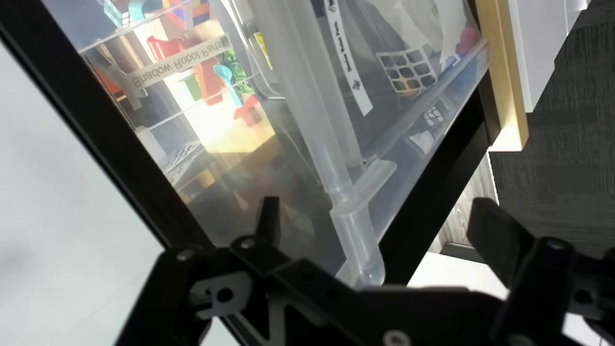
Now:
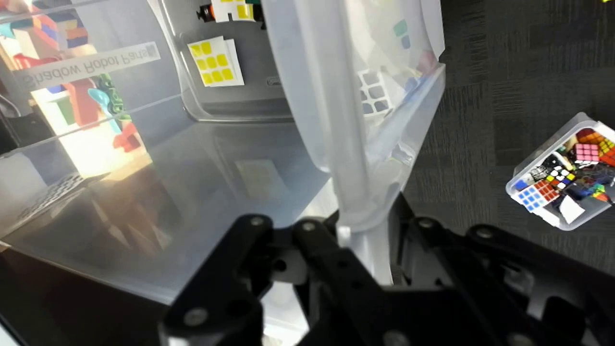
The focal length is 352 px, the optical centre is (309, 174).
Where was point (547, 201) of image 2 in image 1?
out of view
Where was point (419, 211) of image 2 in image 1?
[547, 178]
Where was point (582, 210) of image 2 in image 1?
out of view
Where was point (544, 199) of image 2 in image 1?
out of view
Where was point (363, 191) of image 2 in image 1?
moved
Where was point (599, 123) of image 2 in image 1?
out of view
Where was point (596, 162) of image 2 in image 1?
out of view
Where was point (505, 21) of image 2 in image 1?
out of view
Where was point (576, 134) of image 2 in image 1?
out of view
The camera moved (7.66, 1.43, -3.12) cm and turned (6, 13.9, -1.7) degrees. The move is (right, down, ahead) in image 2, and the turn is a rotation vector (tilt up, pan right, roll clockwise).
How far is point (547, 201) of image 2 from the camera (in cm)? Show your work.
Same point in image 1: out of view, so can't triangulate
Depth ≈ 112.9 cm
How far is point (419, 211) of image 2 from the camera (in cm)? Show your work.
Same point in image 1: (547, 178)
Lens distortion: small
Corrected for the turn = (547, 178) rotated by (-6, -13.9, 1.7) degrees = (439, 218)
Disparity in x = 439 - 419 = 20 px
Pixels from centre = 439 - 309 = 130 px
Depth = (focal length × move right - pixels from centre × move ahead) / disparity = (352 × 7.66 - 130 × (-3.12)) / 20 = (2696.32 - (-405.6)) / 20 = 3101.92 / 20 = 155.1 cm
